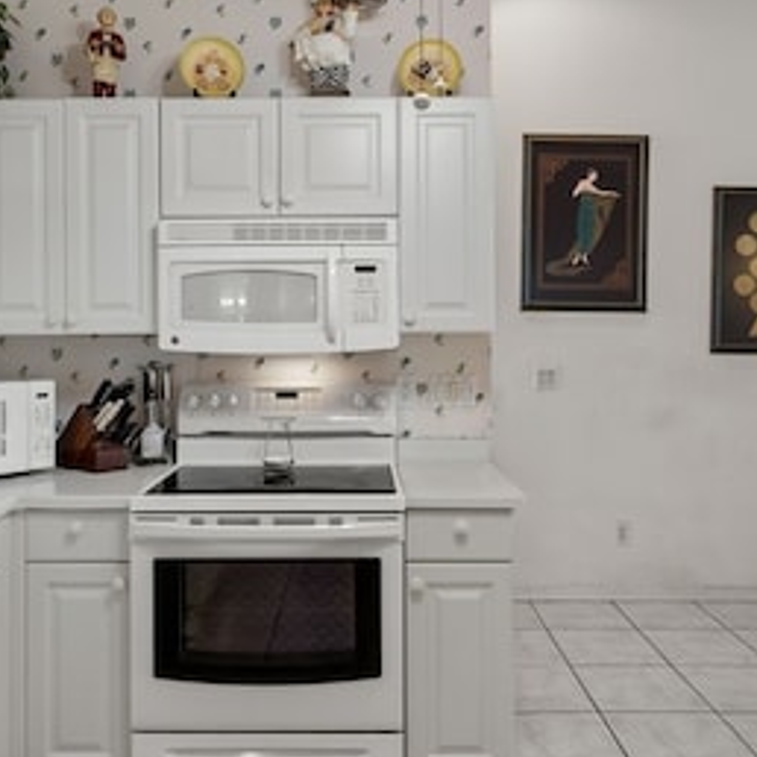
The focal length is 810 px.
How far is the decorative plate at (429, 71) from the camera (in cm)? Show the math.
Edge pixels: (396, 69), (464, 69)
Real size ≈ 24.1 cm
Size in pixels = 464 - 396 = 68 px
Distance = focal length * real size / size in pixels = 810 * 24.1 / 68 = 287.1 cm
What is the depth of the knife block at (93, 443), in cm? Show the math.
Edge pixels: (57, 452), (129, 452)
Real size ≈ 23.9 cm
Size in pixels = 129 - 57 = 72 px
Distance = focal length * real size / size in pixels = 810 * 23.9 / 72 = 268.9 cm
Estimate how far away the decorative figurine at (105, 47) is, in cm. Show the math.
Edge pixels: (105, 6), (105, 98)
Real size ≈ 32.2 cm
Size in pixels = 98 - 6 = 92 px
Distance = focal length * real size / size in pixels = 810 * 32.2 / 92 = 283.5 cm
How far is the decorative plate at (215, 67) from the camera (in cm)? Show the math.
Edge pixels: (176, 67), (246, 67)
Real size ≈ 24.9 cm
Size in pixels = 246 - 176 = 70 px
Distance = focal length * real size / size in pixels = 810 * 24.9 / 70 = 288.1 cm
